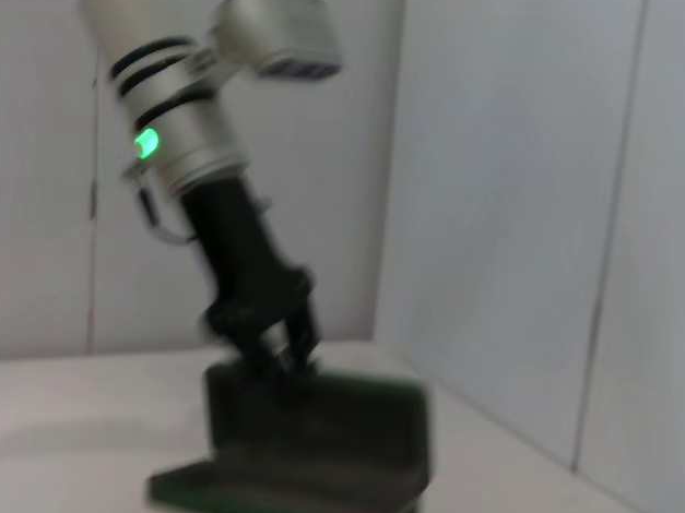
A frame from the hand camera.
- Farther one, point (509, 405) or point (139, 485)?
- point (509, 405)
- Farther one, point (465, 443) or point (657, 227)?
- point (465, 443)
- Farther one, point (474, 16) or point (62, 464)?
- point (474, 16)
